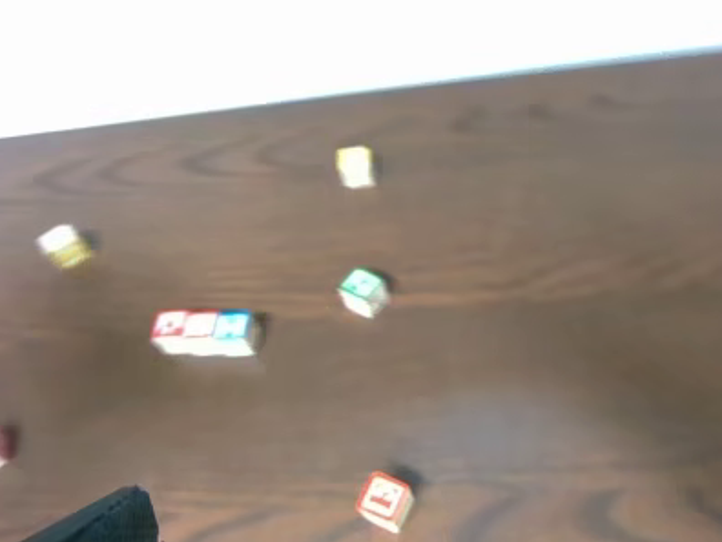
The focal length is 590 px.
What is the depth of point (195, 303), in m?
0.60
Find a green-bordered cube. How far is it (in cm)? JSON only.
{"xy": [361, 287], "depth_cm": 54.6}
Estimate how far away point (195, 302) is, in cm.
60.1
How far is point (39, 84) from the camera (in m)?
0.77
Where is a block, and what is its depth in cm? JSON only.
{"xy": [387, 495], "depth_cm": 43.7}
